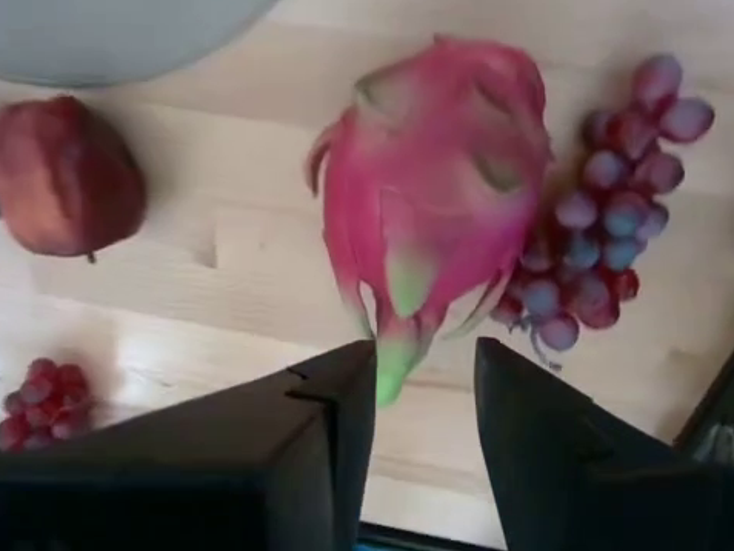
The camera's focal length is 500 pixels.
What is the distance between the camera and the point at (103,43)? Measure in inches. 9.6 inches.
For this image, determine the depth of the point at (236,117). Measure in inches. 9.9 inches.
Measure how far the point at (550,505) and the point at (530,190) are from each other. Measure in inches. 4.8 inches.
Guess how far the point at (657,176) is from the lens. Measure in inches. 7.9 inches.
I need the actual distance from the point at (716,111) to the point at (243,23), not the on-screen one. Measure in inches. 8.2 inches.
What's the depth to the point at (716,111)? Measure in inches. 8.0 inches.
